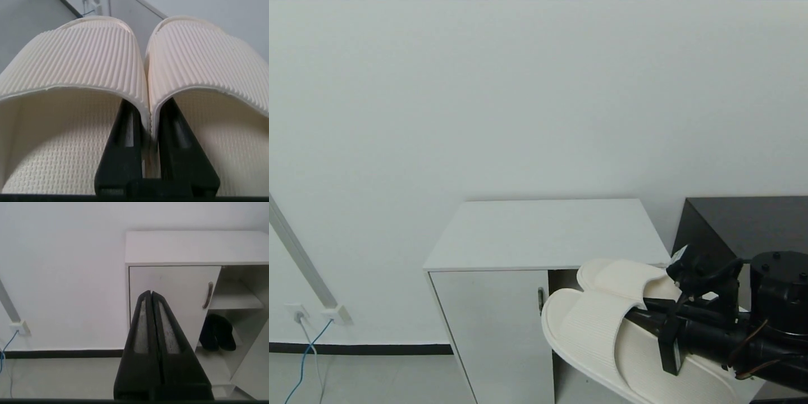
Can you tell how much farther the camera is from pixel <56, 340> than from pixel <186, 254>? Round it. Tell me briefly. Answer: My estimate is 61 cm.
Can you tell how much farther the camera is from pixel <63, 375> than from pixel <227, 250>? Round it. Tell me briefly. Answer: My estimate is 59 cm.
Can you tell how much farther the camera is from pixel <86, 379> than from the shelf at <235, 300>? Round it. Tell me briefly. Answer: My estimate is 40 cm.
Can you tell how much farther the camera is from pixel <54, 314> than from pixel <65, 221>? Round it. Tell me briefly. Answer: My estimate is 29 cm.
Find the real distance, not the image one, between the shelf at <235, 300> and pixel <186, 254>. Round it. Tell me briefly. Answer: Roughly 35 cm in a straight line.
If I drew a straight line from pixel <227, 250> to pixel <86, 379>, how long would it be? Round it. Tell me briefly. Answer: ~106 cm
